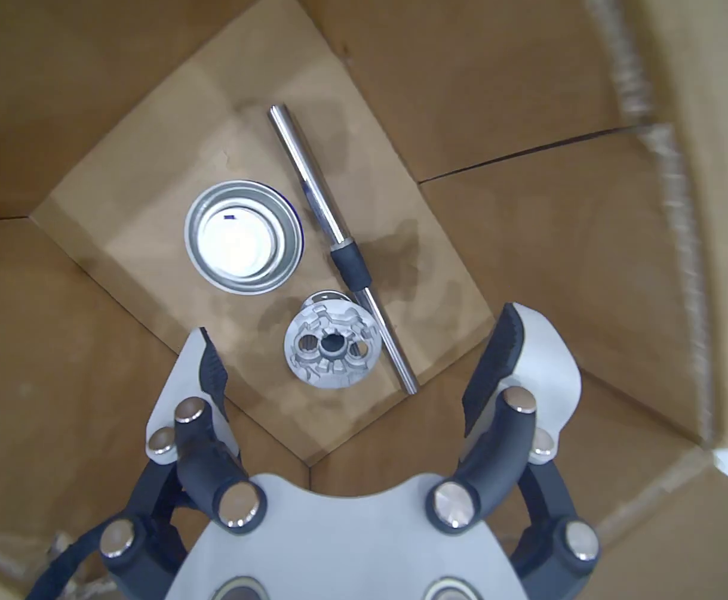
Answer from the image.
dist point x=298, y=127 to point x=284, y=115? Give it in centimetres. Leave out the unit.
1.3
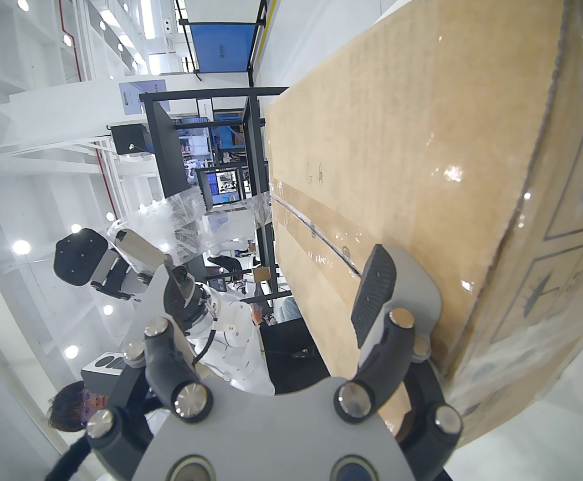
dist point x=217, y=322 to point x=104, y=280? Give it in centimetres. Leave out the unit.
16.9
